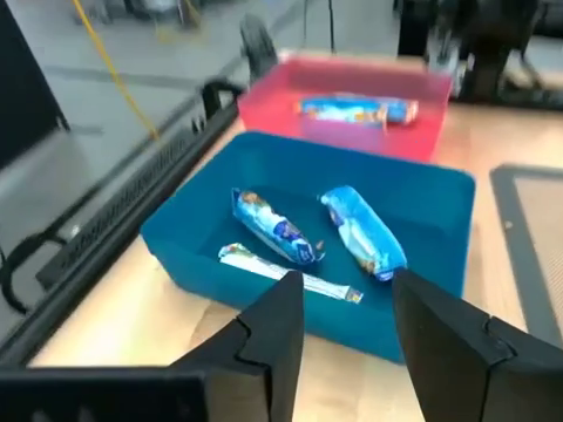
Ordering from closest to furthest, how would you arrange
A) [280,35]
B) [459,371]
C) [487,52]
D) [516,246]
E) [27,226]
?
[459,371] → [516,246] → [487,52] → [27,226] → [280,35]

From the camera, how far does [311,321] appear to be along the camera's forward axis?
29.0cm

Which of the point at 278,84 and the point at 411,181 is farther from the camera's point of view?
the point at 278,84

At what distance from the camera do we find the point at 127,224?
40.8 centimetres

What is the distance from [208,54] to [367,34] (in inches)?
47.54

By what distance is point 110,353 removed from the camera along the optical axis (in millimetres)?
315

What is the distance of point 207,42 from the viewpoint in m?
3.158

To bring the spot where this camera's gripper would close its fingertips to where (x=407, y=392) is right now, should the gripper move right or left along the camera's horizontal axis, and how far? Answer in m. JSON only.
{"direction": "right", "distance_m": 0.074}

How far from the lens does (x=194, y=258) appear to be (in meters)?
0.303

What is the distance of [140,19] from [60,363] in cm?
403.8

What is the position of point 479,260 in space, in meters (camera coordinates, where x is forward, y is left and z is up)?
(0.354, -0.192, -0.048)

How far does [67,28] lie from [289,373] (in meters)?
4.591

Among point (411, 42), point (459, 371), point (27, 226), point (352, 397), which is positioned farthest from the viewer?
point (27, 226)

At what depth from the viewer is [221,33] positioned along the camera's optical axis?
3311 mm

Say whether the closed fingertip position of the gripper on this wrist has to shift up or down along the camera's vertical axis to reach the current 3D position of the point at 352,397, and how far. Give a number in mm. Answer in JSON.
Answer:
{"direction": "down", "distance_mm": 116}

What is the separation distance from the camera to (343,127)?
0.447 m

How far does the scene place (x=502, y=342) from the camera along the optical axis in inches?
2.40

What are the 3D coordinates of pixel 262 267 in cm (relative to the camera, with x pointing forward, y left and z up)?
(34.2, 1.7, -5.1)

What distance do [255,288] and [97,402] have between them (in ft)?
0.852

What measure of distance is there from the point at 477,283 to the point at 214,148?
37.4 centimetres

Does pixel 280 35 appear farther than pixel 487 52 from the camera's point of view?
Yes

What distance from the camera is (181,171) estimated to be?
1.585 ft

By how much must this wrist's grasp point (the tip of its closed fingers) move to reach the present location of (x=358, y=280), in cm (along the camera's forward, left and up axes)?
(24.0, -5.3, -4.5)

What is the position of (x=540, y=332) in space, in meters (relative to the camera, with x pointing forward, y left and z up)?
(0.293, -0.213, -0.100)

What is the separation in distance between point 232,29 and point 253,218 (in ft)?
11.085

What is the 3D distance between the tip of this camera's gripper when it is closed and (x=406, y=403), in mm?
208

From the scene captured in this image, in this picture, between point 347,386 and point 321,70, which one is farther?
point 321,70
